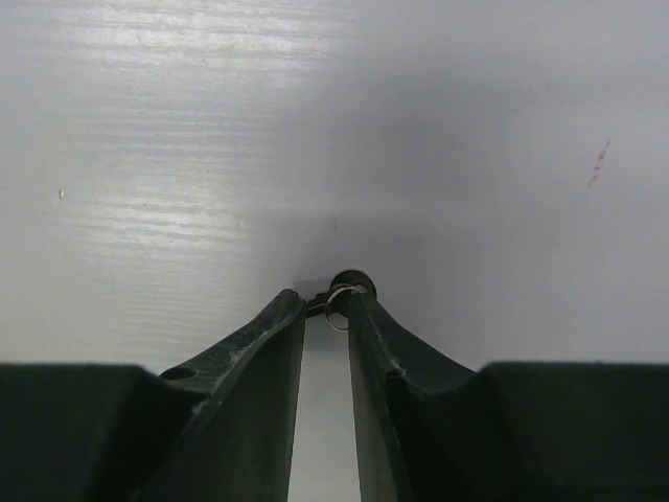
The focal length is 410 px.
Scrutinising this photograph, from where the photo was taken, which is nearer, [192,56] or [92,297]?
[192,56]

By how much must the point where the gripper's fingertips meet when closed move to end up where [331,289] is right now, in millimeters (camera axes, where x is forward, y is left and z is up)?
(6, -2, 3)

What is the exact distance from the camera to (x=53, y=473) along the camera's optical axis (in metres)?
0.03

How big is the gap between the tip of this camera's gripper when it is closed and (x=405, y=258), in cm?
3.3

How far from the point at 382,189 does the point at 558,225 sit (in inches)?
2.70

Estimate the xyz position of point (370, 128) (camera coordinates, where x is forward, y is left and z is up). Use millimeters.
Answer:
(137, -13, 40)

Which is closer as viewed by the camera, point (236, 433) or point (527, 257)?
point (236, 433)

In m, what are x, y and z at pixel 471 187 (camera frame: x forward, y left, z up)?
(0.146, -0.050, 0.021)

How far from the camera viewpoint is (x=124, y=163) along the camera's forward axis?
0.448ft

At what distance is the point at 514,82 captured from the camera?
0.440 ft

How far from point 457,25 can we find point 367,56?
30 mm

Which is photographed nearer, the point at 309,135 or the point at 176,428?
the point at 176,428

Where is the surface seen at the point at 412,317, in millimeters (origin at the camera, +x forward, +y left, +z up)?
(162, -32, -27)

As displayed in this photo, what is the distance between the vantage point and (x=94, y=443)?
29mm

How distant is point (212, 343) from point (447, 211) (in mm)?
103

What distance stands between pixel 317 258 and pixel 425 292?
0.04 metres

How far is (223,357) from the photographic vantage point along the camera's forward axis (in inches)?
3.26

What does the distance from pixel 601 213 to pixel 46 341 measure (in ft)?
0.71

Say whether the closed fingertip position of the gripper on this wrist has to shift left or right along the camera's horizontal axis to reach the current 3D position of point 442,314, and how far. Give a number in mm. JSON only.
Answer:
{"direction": "right", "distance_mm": 46}

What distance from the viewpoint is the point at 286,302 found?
12.4cm

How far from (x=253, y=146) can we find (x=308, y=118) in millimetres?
21

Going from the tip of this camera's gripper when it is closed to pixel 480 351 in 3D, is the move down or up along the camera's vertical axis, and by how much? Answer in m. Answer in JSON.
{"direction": "down", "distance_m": 0.024}

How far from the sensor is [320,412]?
0.576 ft

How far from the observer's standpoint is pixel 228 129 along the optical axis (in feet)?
0.44

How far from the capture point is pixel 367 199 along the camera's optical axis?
0.14 m

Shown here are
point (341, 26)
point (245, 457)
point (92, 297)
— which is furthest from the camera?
point (92, 297)

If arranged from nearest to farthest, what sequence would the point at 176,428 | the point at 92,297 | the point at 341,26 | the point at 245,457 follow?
the point at 176,428, the point at 245,457, the point at 341,26, the point at 92,297
